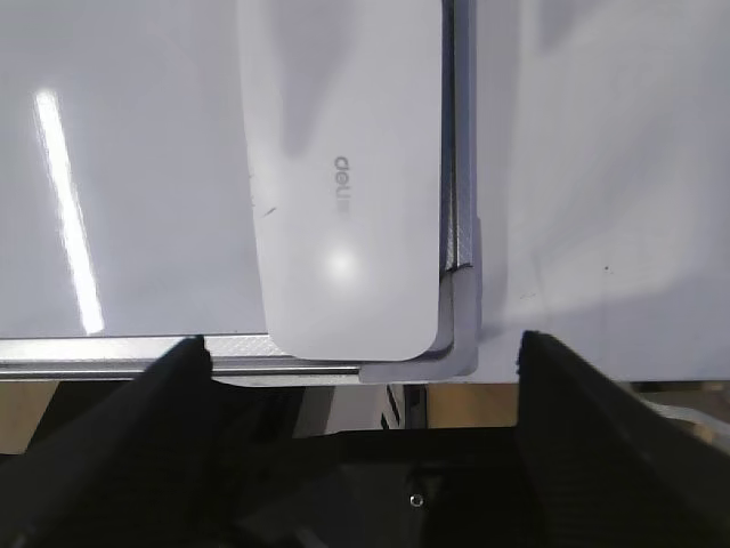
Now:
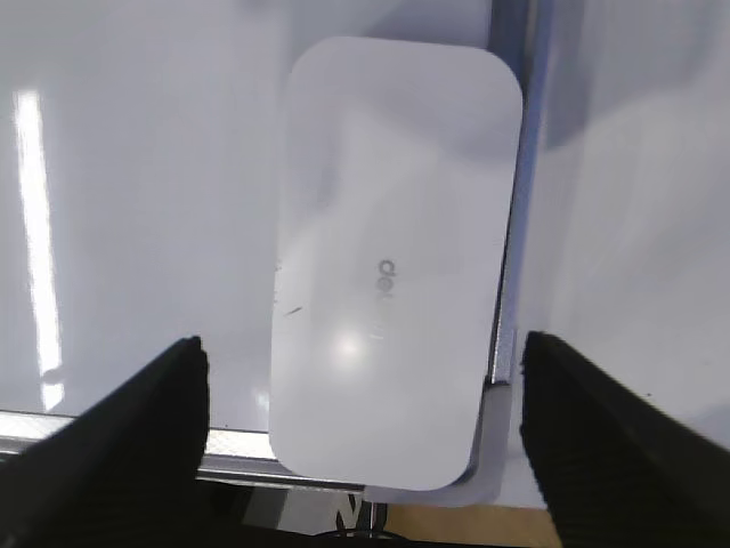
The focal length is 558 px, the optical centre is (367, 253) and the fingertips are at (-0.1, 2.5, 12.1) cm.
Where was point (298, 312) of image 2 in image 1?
[273, 212]
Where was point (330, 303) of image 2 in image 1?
[298, 201]
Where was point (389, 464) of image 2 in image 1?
[371, 339]
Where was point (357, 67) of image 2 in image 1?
out of view
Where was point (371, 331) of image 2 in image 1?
[337, 223]
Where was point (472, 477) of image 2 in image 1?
[450, 353]
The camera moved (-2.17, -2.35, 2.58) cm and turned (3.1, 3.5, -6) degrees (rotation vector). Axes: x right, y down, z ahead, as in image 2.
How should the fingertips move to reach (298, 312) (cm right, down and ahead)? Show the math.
In image 1: (273, 212)
Lens distortion: small
With the camera's turn undone = (273, 212) rotated by (-3.1, -3.5, 6) degrees = (241, 230)
Shift in y = 230 - 312 = -82 px
Pixels from centre = 230 - 253 = -23 px
Depth = (focal length * move down - pixels from centre * move ahead) / shift = (558 * (-2.35) - (-23) * 2.58) / (-82) = (-1311.3 - (-59.34)) / (-82) = -1251.96 / (-82) = 15.3 cm
Right of the camera = (x - centre x) * depth / focal length = (298 - 367) * 15.3 / 558 = -1.9 cm
Down from the camera = (y - centre y) * depth / focal length = (312 - 253) * 15.3 / 558 = 1.6 cm
From the fingertips = (right, down, depth) - fingertips = (-1.9, 1.6, 15.3) - (-0.1, 2.5, 12.1) = (-1.8, -0.9, 3.2) cm
Would the fingertips close on that exact spot? no
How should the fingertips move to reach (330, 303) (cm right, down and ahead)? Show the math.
In image 1: (298, 201)
Lens distortion: small
With the camera's turn undone = (298, 201) rotated by (-3.1, -3.5, 6) degrees = (268, 222)
Shift in y = 222 - 303 = -81 px
Pixels from centre = 222 - 253 = -31 px
Depth = (focal length * move down - pixels from centre * move ahead) / shift = (558 * (-2.35) - (-31) * 2.58) / (-81) = (-1311.3 - (-79.98)) / (-81) = -1231.32 / (-81) = 15.2 cm
Right of the camera = (x - centre x) * depth / focal length = (330 - 367) * 15.2 / 558 = -1.0 cm
Down from the camera = (y - centre y) * depth / focal length = (303 - 253) * 15.2 / 558 = 1.4 cm
From the fingertips = (right, down, depth) - fingertips = (-1.0, 1.4, 15.2) - (-0.1, 2.5, 12.1) = (-0.9, -1.1, 3.1) cm
Would the fingertips close on that exact spot? no
